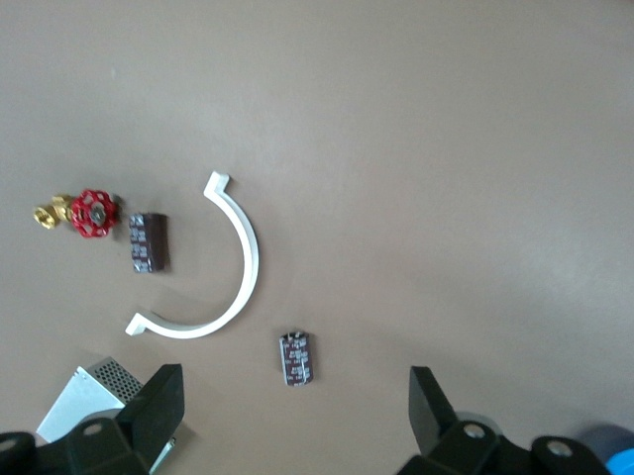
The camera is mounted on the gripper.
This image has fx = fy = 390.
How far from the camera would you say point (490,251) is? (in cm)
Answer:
36.9 centimeters
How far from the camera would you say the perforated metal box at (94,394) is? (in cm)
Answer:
40.2 centimeters
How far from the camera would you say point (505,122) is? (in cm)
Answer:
35.7 centimeters
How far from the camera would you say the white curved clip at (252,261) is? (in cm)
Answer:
38.7 centimeters
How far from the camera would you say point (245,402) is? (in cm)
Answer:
41.9 centimeters
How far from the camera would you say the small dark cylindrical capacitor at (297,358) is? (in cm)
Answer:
38.1 centimeters
